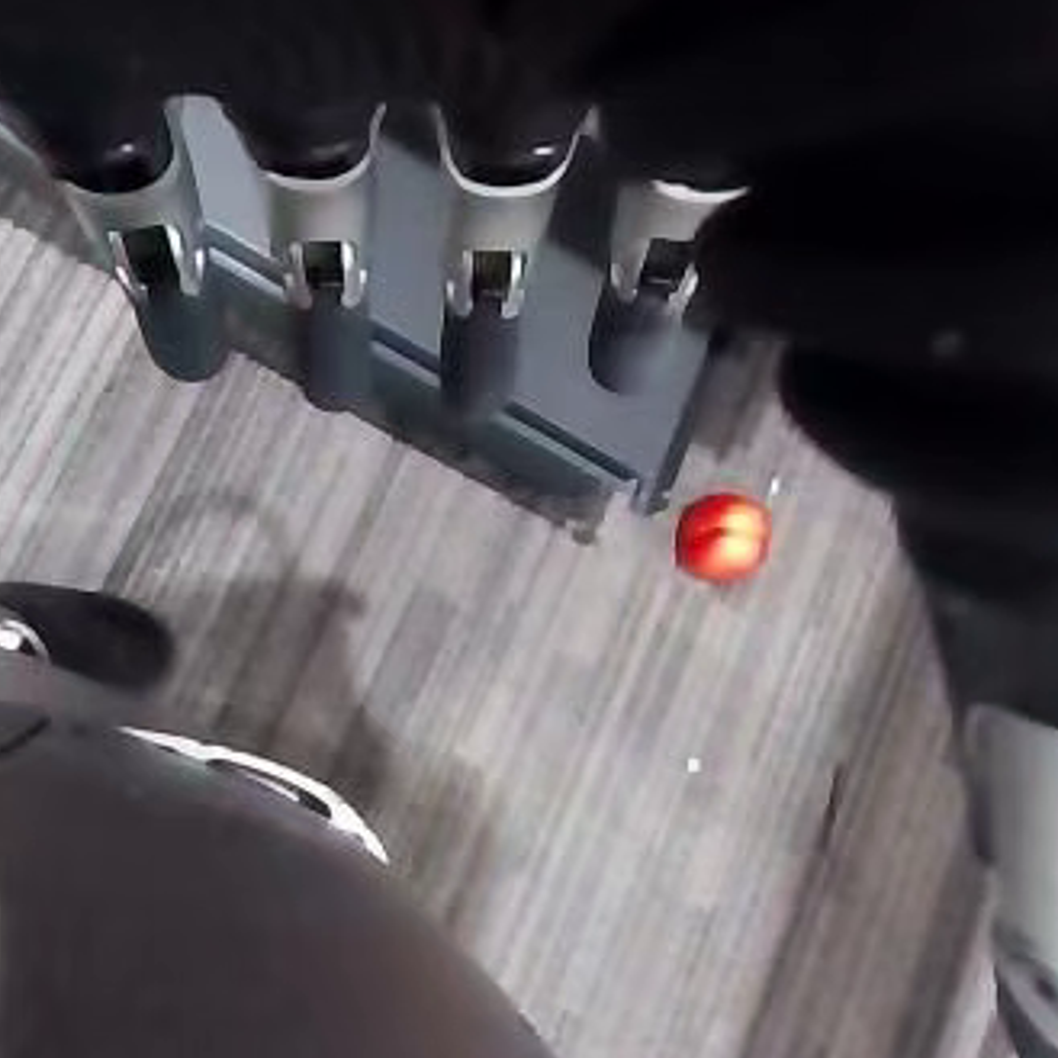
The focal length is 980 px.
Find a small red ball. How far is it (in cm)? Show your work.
Pixel: (721, 532)
Opposite edges: (676, 537), (770, 537)
Apparent size = 770 - 676 = 94 px
Real size ≈ 6.1 cm
Depth = focal length × real size / apparent size = 980 × 6.1 / 94 = 63.6 cm
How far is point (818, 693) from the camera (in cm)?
73.8
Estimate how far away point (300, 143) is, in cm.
11.9
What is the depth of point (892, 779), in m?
0.759
